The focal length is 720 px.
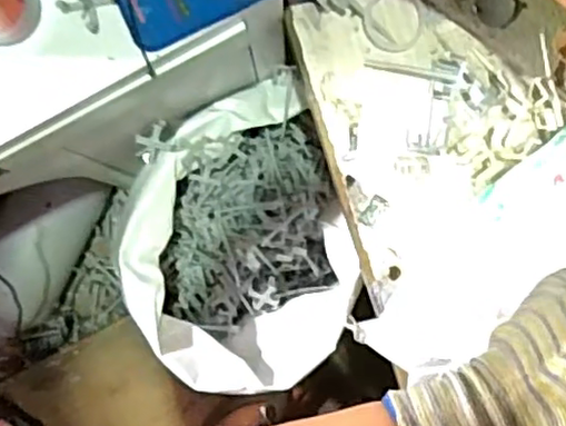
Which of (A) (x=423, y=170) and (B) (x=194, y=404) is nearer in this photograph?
(A) (x=423, y=170)

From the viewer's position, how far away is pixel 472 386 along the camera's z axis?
296 mm

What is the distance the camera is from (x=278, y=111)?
928 mm

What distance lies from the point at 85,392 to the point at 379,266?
2.833ft

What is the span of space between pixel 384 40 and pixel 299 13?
3.56 inches

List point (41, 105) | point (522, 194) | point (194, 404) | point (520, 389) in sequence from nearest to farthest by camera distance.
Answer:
point (520, 389) → point (522, 194) → point (41, 105) → point (194, 404)

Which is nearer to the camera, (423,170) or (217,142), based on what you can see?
(423,170)

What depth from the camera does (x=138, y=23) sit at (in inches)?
26.12

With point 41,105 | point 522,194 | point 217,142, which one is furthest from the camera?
point 217,142

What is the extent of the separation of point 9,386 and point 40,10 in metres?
0.941

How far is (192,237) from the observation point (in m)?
1.069

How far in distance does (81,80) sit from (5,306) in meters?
0.798

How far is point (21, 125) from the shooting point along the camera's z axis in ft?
2.254

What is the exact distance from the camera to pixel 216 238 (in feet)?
3.353

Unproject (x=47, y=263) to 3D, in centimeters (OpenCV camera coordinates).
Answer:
(-44.1, 9.3, 133.8)

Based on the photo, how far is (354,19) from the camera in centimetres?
72.9

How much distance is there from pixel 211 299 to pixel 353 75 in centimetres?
45.2

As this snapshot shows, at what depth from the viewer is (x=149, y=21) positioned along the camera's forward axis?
2.177 feet

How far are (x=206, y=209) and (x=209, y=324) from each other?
166 mm

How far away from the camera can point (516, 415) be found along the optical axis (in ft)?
0.936

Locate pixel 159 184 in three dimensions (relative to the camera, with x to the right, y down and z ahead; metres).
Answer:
(-0.156, -0.037, 0.907)

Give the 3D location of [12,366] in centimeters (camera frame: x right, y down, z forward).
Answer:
(-54.4, 30.8, 144.2)
